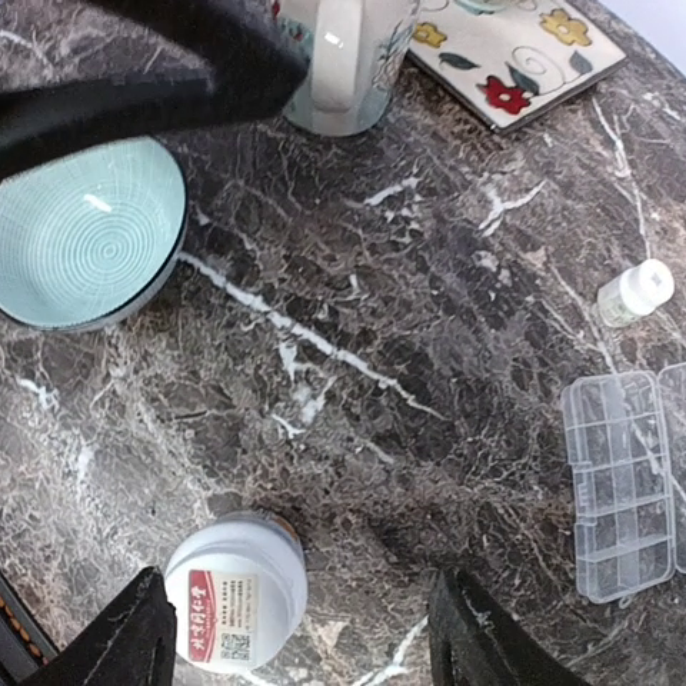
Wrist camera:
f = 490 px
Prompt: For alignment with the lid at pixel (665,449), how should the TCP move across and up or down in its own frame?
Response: 228 millimeters to the right and 78 millimeters down

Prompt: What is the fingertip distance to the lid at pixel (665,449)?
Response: 274 millimeters

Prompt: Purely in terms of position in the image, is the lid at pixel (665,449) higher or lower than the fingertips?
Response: higher

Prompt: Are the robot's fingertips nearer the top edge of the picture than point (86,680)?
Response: yes

